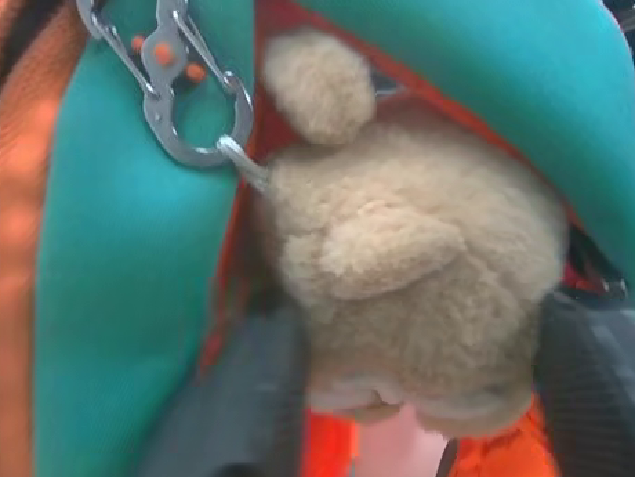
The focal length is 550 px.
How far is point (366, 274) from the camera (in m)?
0.08
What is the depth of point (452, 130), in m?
0.09
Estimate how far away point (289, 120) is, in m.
0.08
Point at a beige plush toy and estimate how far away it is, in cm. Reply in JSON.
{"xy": [417, 239], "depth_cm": 8.1}
